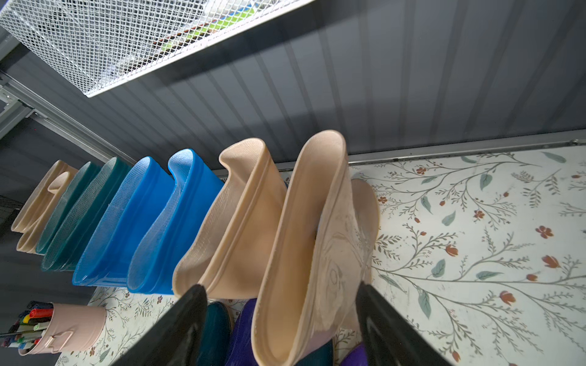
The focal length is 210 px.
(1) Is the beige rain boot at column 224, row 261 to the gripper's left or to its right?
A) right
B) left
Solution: B
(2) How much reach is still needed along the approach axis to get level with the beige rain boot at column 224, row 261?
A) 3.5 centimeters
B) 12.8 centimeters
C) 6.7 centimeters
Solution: C
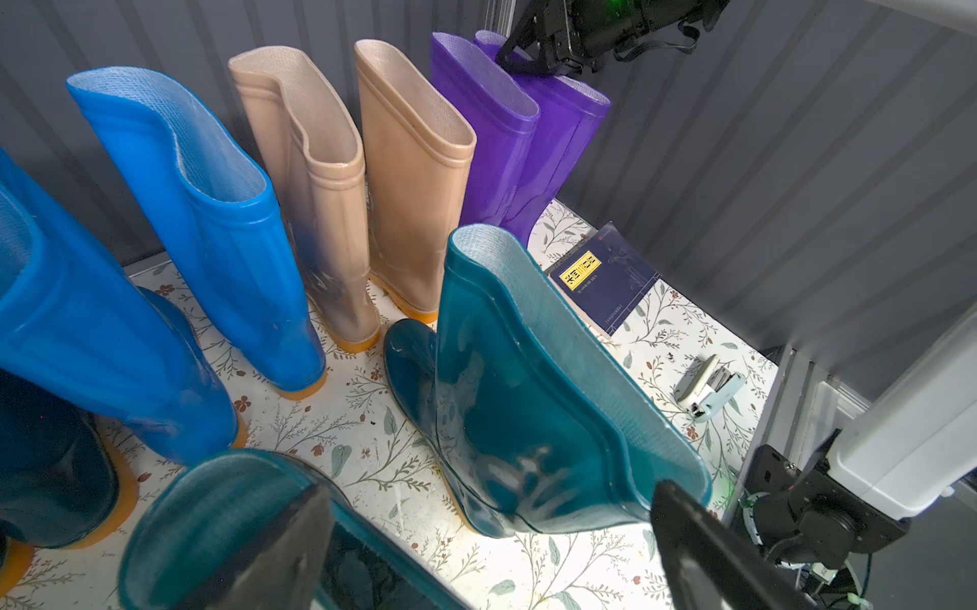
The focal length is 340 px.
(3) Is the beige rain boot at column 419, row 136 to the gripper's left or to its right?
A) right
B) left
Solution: B
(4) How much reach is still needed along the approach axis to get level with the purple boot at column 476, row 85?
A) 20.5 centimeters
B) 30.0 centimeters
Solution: B
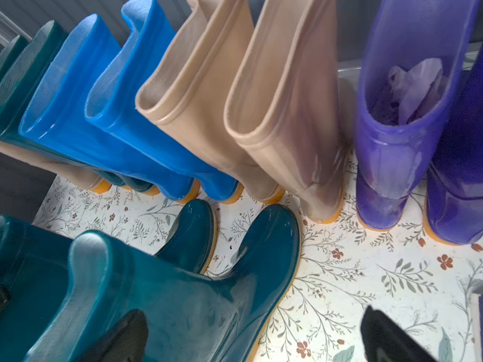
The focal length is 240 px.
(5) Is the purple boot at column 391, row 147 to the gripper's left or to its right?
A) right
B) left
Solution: A
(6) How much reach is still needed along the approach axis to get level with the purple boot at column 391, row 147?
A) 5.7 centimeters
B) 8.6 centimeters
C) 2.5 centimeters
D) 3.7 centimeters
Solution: A
